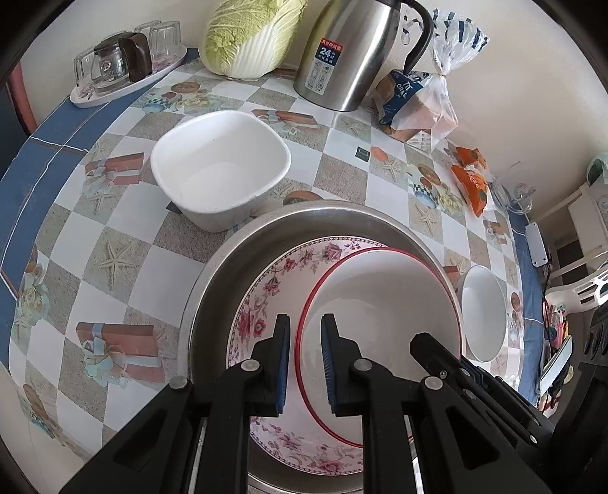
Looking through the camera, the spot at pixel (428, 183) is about 32.0cm away.
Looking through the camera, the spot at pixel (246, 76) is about 28.1cm away.
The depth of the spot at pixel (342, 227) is 17.7cm.
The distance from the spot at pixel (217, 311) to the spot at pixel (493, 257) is 44.1cm.
